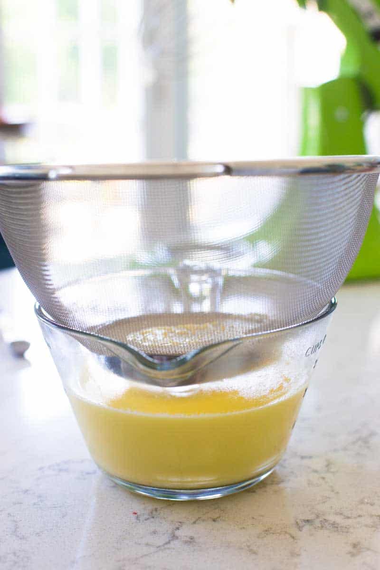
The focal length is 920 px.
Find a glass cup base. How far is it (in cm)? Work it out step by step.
Position in the image: (190, 492)
Endpoints: (112, 479), (269, 474)
Size in the image = √((269 − 112)² + (479 − 474)²) = 157 px
Actual size ≈ 8.3 cm
Depth = focal length × actual size ÷ size in the image = 920 × 8.3 ÷ 157 = 48.6 cm
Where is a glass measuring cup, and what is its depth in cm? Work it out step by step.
Position in the image: (191, 413)
Endpoints: (77, 415), (302, 397)
Size in the image = √((302 − 77)² + (415 − 397)²) = 226 px
Actual size ≈ 11.8 cm
Depth = focal length × actual size ÷ size in the image = 920 × 11.8 ÷ 226 = 48.0 cm
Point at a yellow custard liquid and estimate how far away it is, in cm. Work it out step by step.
Position in the image: (187, 433)
Endpoints: (84, 433), (291, 430)
Size in the image = √((291 − 84)² + (433 − 430)²) = 207 px
Actual size ≈ 10.7 cm
Depth = focal length × actual size ÷ size in the image = 920 × 10.7 ÷ 207 = 47.6 cm
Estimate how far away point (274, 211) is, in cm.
50.1
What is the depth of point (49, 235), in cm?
49.8
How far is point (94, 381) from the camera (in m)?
0.488
